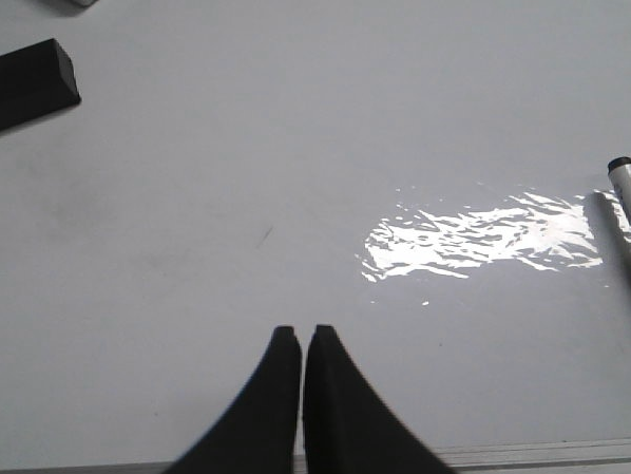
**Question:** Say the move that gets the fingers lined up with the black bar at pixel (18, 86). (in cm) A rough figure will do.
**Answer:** Pointing the fingers straight at the black bar at pixel (18, 86) calls for a shift of 21 centimeters left and 2 centimeters up.

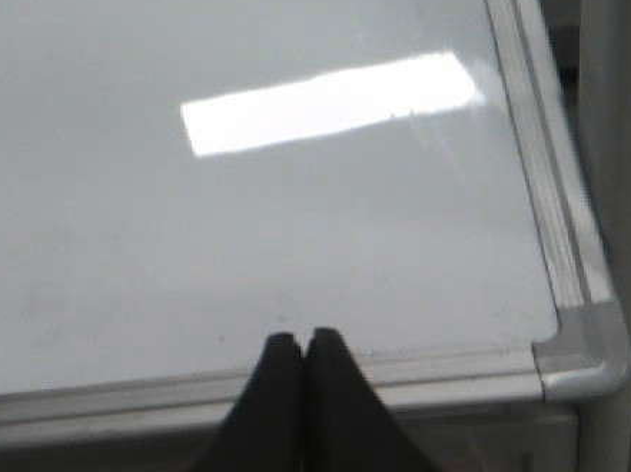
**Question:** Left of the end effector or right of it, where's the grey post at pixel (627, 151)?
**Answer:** With the gripper as reference, the grey post at pixel (627, 151) sits to the right.

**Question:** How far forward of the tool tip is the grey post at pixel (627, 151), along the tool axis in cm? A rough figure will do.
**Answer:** The approach depth from the fingertips to the grey post at pixel (627, 151) is about 12 centimeters.

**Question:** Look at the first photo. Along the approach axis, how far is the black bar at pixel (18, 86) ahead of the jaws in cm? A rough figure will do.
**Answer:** The along-axis distance from the fingertips to the black bar at pixel (18, 86) works out to 31 centimeters.

